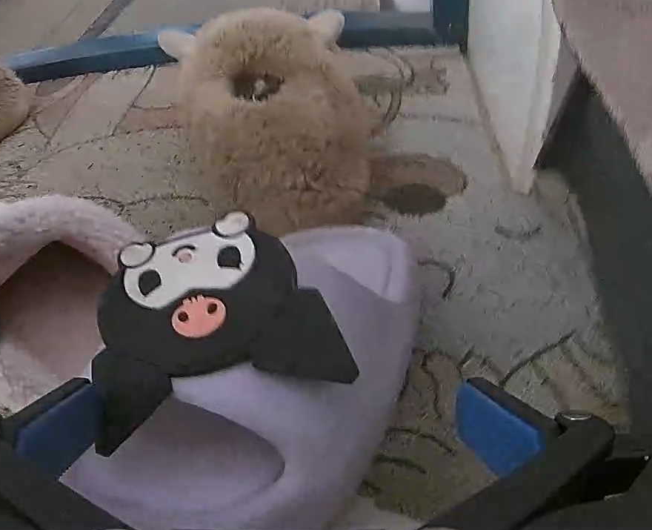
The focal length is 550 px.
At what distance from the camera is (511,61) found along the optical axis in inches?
13.79

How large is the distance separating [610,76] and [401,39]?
0.330 meters

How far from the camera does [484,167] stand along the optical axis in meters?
0.372

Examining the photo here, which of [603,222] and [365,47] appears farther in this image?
[365,47]

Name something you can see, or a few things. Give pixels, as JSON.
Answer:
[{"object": "pink slipper", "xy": [14, 272]}, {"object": "lilac slipper", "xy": [333, 287]}]

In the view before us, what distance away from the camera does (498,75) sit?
1.278ft

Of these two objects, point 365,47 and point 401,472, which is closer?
point 401,472

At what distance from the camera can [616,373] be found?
25.6 cm

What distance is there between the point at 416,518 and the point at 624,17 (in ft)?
0.833

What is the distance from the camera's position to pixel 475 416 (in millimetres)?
116

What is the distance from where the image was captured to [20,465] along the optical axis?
69 mm

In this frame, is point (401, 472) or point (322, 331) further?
point (401, 472)

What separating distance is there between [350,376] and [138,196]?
0.278 meters

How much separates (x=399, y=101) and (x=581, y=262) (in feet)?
0.672

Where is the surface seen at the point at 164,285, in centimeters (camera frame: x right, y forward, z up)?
(-5.1, 17.0, -0.6)

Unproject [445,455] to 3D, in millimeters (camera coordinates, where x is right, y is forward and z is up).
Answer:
(56, 240, -87)

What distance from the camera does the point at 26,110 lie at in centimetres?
47.1

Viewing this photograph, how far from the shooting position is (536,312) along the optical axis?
11.35 inches
